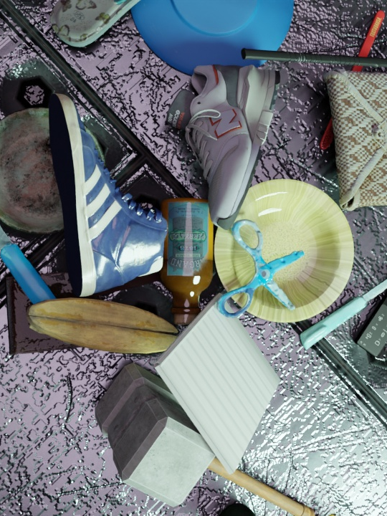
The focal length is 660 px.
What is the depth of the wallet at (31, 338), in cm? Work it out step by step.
Edge pixels: (42, 273), (42, 352)
Physical size across the view ≈ 9.9 cm
Size in pixels = 352 - 273 = 79 px
Distance from the camera = focal length · physical size / size in pixels = 660 · 9.9 / 79 = 82.7 cm
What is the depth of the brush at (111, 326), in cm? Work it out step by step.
Edge pixels: (27, 312), (176, 337)
Physical size across the view ≈ 18.5 cm
Size in pixels = √((176 - 27)² + (337 - 312)²) = 151 px
Distance from the camera = focal length · physical size / size in pixels = 660 · 18.5 / 151 = 80.9 cm
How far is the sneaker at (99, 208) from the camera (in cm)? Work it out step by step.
Edge pixels: (63, 94), (90, 296)
Physical size across the view ≈ 24.0 cm
Size in pixels = √((90 - 63)² + (296 - 94)²) = 204 px
Distance from the camera = focal length · physical size / size in pixels = 660 · 24.0 / 204 = 77.6 cm
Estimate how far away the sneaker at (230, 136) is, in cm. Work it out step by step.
Edge pixels: (275, 69), (221, 227)
Physical size across the view ≈ 20.8 cm
Size in pixels = √((275 - 221)² + (227 - 69)²) = 167 px
Distance from the camera = focal length · physical size / size in pixels = 660 · 20.8 / 167 = 82.2 cm
